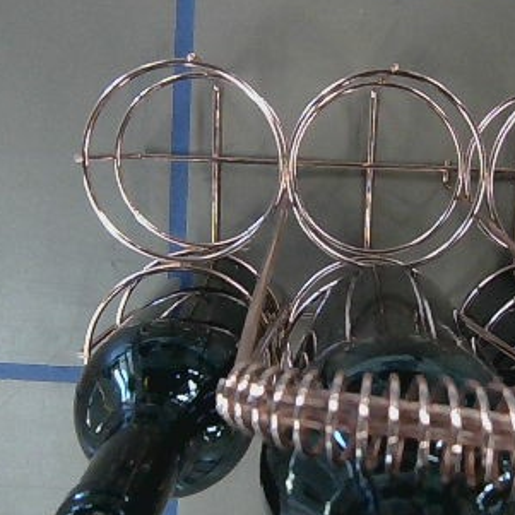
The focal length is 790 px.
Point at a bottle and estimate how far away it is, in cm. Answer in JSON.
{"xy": [156, 440], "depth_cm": 25.2}
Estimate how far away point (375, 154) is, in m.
0.449
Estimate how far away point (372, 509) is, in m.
0.152
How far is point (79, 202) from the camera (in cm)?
45.1
